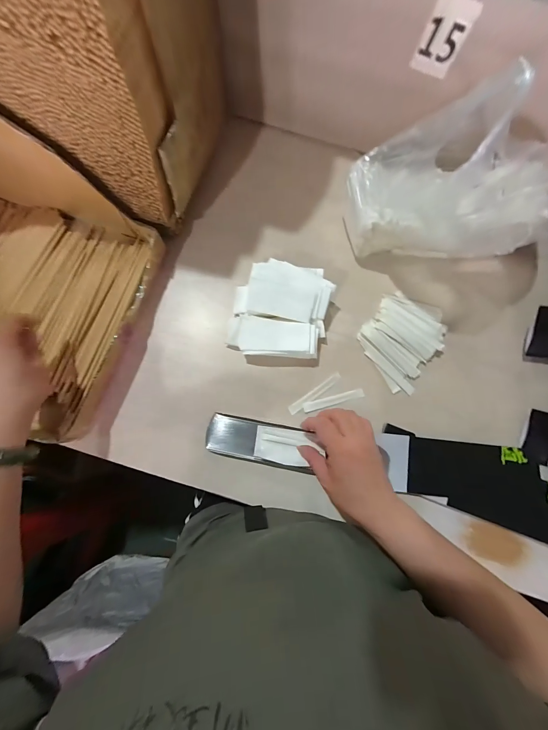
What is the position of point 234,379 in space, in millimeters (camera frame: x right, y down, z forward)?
(-60, 21, 428)

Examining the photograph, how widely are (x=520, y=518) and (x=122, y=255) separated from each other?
0.761m

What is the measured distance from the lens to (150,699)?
0.518 ft

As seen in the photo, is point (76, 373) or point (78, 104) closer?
point (78, 104)

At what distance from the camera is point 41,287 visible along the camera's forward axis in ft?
1.358

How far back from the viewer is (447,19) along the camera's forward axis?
0.335 metres

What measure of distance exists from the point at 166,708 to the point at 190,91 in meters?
0.572

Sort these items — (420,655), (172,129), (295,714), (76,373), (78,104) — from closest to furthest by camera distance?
(295,714), (420,655), (78,104), (172,129), (76,373)

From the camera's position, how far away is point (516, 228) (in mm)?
333

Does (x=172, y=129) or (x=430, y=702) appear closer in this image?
(x=430, y=702)

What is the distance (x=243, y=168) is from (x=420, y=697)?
64.9cm

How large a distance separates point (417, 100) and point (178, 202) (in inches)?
15.26

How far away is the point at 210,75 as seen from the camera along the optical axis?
404mm

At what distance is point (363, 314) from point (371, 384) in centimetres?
11.1

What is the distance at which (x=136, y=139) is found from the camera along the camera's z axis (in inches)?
12.45

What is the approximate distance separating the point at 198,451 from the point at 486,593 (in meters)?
0.344

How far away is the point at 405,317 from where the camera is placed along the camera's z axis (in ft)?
1.403

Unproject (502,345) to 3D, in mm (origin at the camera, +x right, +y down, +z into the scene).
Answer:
(355, -30, 437)

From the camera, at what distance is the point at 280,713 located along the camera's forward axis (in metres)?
0.155

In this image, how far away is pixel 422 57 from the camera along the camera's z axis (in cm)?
36.7

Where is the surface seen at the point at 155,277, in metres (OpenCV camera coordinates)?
(-0.182, -0.134, 0.432)

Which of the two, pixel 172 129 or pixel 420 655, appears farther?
pixel 172 129

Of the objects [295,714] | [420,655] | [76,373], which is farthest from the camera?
[76,373]
